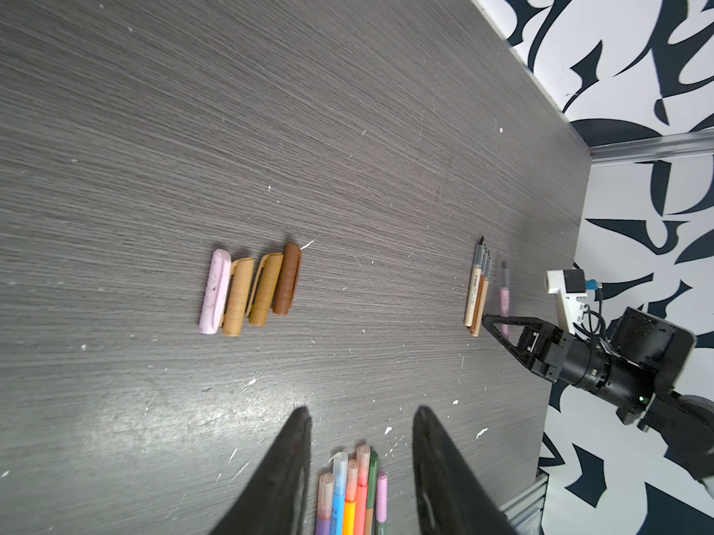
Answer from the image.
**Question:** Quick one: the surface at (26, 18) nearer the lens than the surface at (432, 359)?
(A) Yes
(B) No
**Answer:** A

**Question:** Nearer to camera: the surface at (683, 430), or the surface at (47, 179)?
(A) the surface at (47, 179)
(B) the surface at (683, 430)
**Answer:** A

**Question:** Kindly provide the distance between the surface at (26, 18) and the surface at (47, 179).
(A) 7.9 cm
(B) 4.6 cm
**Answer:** A

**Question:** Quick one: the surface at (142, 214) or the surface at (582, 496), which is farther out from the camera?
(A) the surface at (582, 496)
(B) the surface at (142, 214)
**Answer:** A

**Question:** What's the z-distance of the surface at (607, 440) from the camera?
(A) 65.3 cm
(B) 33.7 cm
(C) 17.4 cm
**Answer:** A

